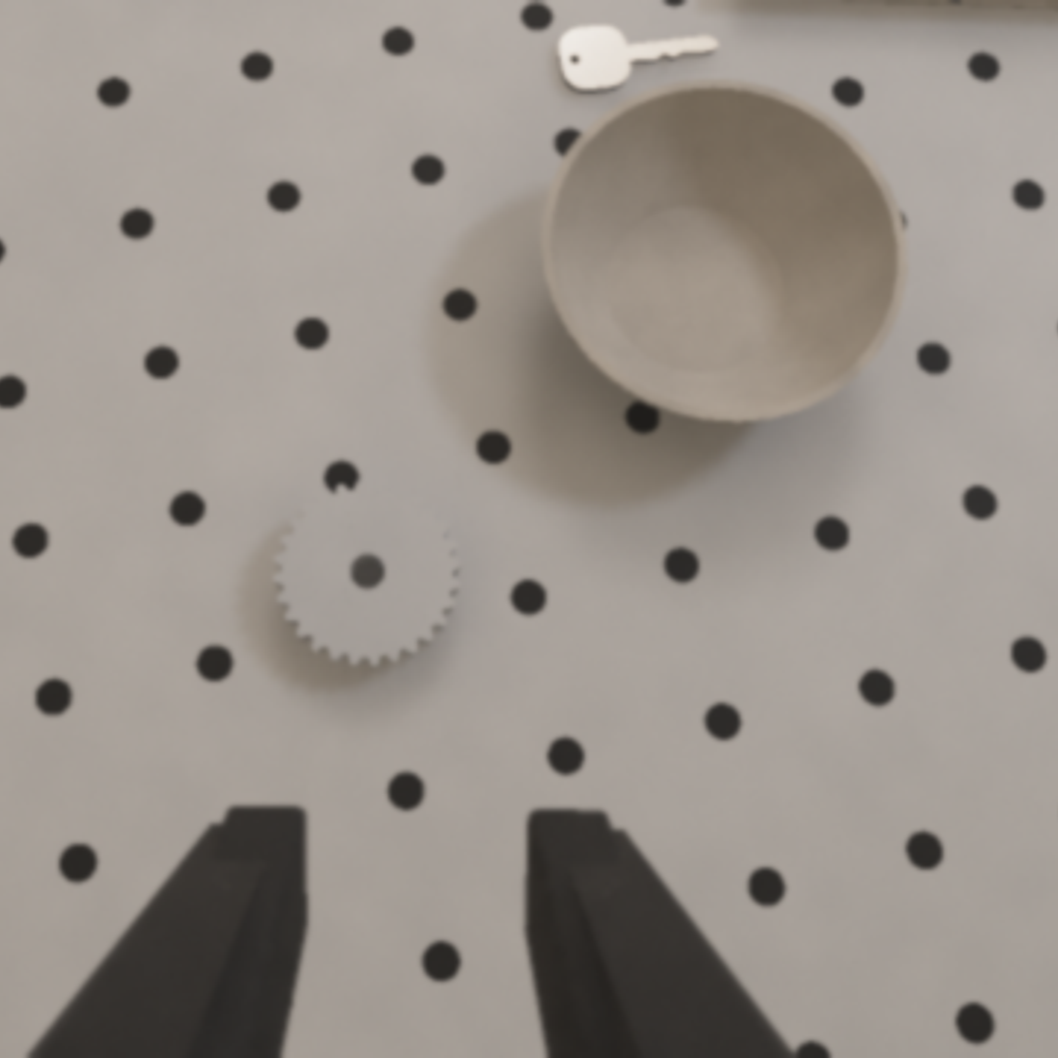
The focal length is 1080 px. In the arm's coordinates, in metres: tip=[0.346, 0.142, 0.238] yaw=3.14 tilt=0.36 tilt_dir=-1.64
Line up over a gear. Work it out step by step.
Gear: pixel (351, 545)
Where the gripper would land: (399, 787)
Gap right in the image: about -0.016 m
Gap up in the image: about 0.073 m
Image right, in the arm's axes = (cos(yaw), sin(yaw)) = (cos(3.14), sin(3.14)) = (-1.000, 0.002)
Image up, in the arm's axes = (-sin(yaw), cos(yaw)) = (-0.002, -1.000)
Move = gap right * image right + gap up * image up = -0.016 * (-1.000, 0.002) + 0.073 * (-0.002, -1.000) = (0.016, -0.073) m
New position = tip + move = (0.346, 0.142) + (0.016, -0.073) = (0.362, 0.069) m
Length of the move = sqrt(0.016^2 + (-0.073)^2) = 0.075 m
Already lined up (within 0.02 m)? 0.075 >= 0.02, so no
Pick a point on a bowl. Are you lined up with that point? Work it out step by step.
Bowl: pixel (724, 251)
Where the gripper would land: (399, 787)
Gap right in the image: about 0.107 m
Gap up in the image: about 0.177 m
Image right, in the arm's axes = (cos(yaw), sin(yaw)) = (cos(3.14), sin(3.14)) = (-1.000, 0.002)
Image up, in the arm's axes = (-sin(yaw), cos(yaw)) = (-0.002, -1.000)
Move = gap right * image right + gap up * image up = 0.107 * (-1.000, 0.002) + 0.177 * (-0.002, -1.000) = (-0.107, -0.177) m
New position = tip + move = (0.346, 0.142) + (-0.107, -0.177) = (0.239, -0.035) m
Length of the move = sqrt((-0.107)^2 + (-0.177)^2) = 0.207 m
Lined up (within 0.02 m)? 0.207 >= 0.02, so no
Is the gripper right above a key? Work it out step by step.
Key: pixel (615, 57)
Where the gripper would land: (399, 787)
Gap right in the image: about 0.072 m
Gap up in the image: about 0.249 m
Image right, in the arm's axes = (cos(yaw), sin(yaw)) = (cos(3.14), sin(3.14)) = (-1.000, 0.002)
Image up, in the arm's axes = (-sin(yaw), cos(yaw)) = (-0.002, -1.000)
Move = gap right * image right + gap up * image up = 0.072 * (-1.000, 0.002) + 0.249 * (-0.002, -1.000) = (-0.072, -0.249) m
New position = tip + move = (0.346, 0.142) + (-0.072, -0.249) = (0.274, -0.107) m
Length of the move = sqrt((-0.072)^2 + (-0.249)^2) = 0.259 m
Lined up (within 0.02 m)? 0.259 >= 0.02, so no
